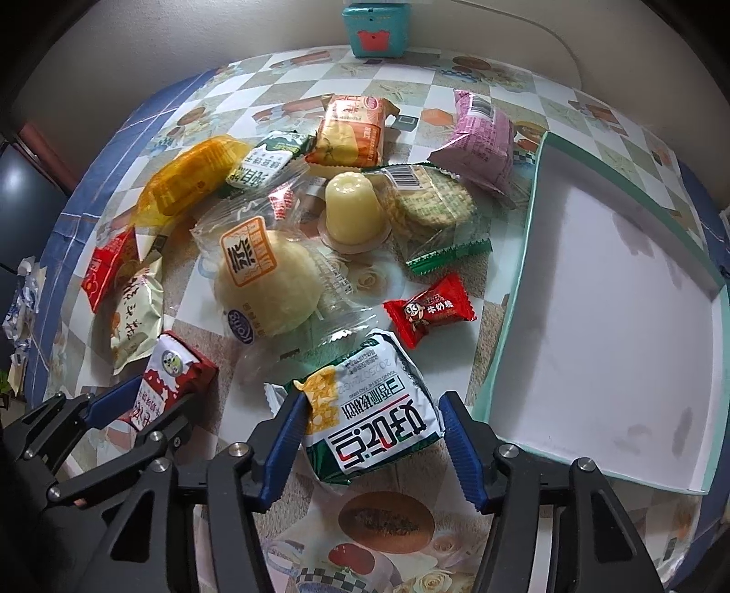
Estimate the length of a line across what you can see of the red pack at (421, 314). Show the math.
Actual size ~ 4.2 cm
Opposite edges: (394, 327), (467, 294)
Size in pixels = sqrt((467 - 394)**2 + (327 - 294)**2) = 80 px
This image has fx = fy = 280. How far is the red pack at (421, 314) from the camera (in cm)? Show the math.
Depth = focal length * actual size / size in pixels = 280 * 4.2 / 80 = 14.7 cm
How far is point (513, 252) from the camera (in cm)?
16.0
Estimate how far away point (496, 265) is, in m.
0.159
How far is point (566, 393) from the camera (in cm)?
13.3
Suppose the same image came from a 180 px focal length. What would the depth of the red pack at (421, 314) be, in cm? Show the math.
Depth = focal length * actual size / size in pixels = 180 * 4.2 / 80 = 9.4 cm
